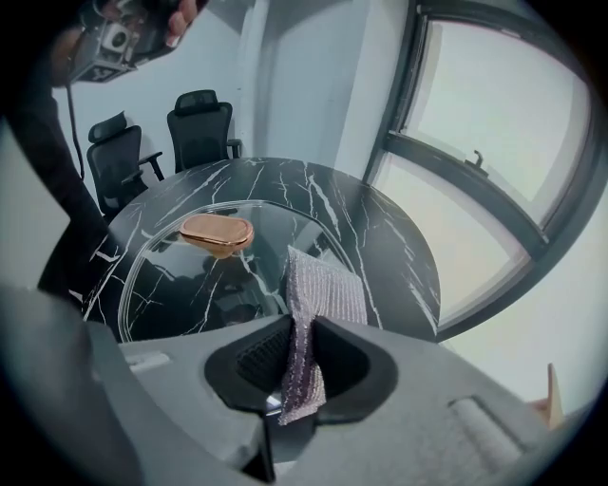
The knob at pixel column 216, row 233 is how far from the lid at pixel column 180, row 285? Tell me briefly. Estimated: 3.8 inches.
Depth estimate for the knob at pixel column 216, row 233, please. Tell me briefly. Maybe 4.4 inches.
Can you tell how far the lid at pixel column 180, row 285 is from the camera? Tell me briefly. 5.4 inches from the camera.
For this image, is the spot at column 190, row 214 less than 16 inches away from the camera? Yes.
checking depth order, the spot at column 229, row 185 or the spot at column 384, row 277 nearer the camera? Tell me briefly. The spot at column 384, row 277 is closer to the camera.
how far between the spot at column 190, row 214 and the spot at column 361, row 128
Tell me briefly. I get 27.0 inches.
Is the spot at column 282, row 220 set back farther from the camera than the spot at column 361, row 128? No.
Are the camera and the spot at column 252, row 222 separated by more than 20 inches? No.
